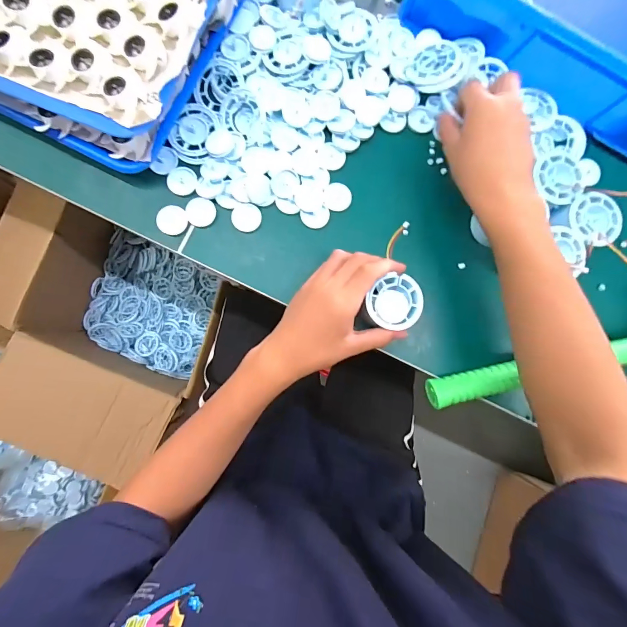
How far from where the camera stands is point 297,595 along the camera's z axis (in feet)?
0.93

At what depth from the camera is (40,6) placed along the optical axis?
0.29 meters

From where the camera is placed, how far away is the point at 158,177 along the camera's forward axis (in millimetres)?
369

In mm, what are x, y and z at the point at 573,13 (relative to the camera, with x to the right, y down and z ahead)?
(389, -453, 530)

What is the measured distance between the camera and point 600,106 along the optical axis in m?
0.40

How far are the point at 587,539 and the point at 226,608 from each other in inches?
9.82

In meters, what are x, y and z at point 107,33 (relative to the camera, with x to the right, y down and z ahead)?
(-0.191, -0.261, 0.303)

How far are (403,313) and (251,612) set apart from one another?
10.48 inches

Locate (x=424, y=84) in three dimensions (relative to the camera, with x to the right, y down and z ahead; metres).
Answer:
(0.125, -0.262, 0.396)

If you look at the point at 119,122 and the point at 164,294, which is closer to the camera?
the point at 119,122

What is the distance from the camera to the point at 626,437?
0.28 meters

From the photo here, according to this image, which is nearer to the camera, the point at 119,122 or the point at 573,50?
the point at 119,122

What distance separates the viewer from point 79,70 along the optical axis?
11.72 inches

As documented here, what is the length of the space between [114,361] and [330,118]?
918 millimetres

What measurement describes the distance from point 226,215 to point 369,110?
202 millimetres

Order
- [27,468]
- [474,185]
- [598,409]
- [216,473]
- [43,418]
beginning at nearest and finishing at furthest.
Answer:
[598,409] < [474,185] < [216,473] < [43,418] < [27,468]

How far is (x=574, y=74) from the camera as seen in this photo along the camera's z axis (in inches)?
15.49

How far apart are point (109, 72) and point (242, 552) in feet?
1.45

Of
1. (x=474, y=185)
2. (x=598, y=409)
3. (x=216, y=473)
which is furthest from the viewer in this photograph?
(x=216, y=473)

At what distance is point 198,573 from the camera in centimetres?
28.9

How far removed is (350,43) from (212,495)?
52.0cm

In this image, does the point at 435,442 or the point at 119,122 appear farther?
the point at 435,442

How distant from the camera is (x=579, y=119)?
1.385ft
